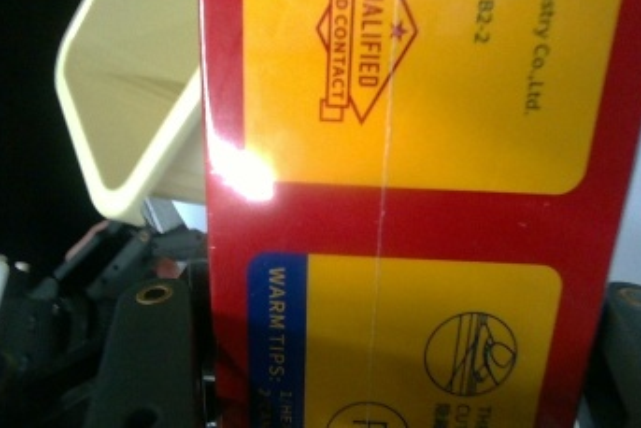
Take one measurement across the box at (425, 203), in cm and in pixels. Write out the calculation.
True size: about 6.2 cm
Endpoints: (208, 203), (623, 203)
Apparent size = 623 - 208 = 415 px
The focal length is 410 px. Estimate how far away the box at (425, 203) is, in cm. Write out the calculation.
Distance = focal length * true size / apparent size = 410 * 6.2 / 415 = 6.1 cm
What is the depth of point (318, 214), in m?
0.06
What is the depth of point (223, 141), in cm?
5.9
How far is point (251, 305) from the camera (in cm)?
6.6
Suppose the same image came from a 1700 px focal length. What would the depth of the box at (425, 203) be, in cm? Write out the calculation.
Distance = focal length * true size / apparent size = 1700 * 6.2 / 415 = 25.4 cm
